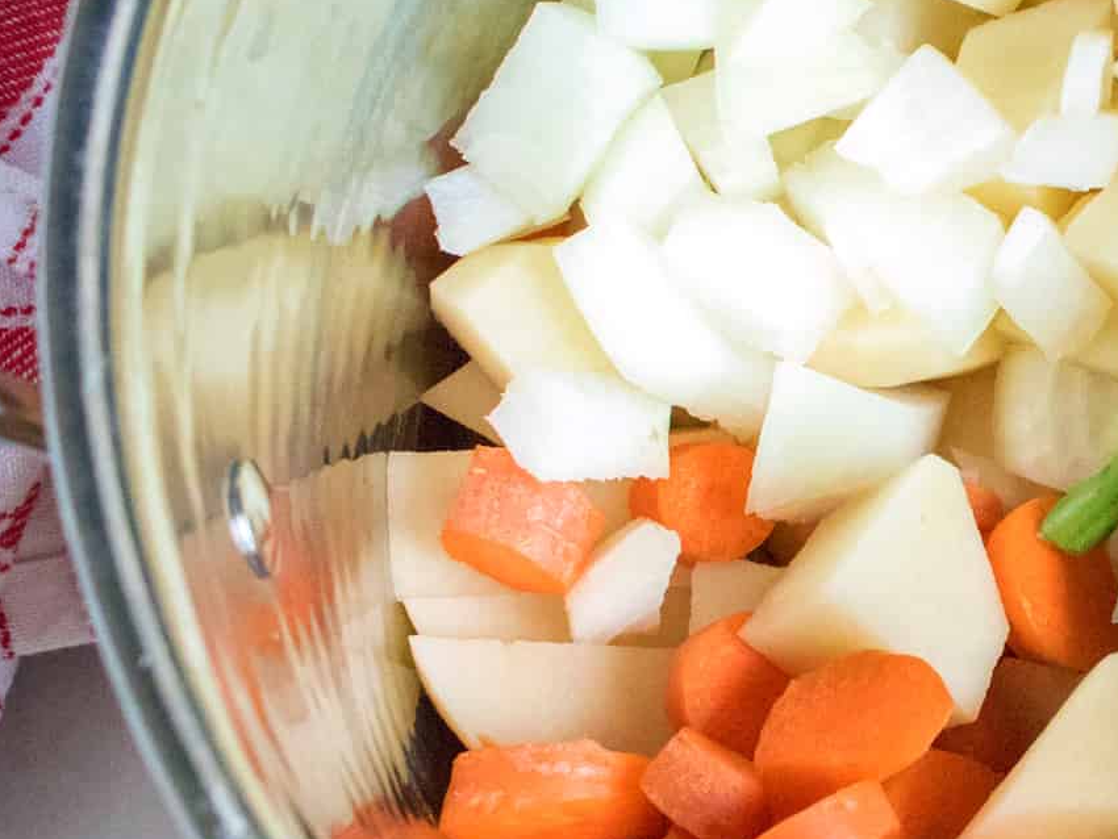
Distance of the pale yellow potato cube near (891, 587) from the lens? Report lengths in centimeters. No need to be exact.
36 cm.
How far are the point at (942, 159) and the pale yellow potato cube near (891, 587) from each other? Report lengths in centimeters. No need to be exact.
6 cm.
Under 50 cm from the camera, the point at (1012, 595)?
Yes.
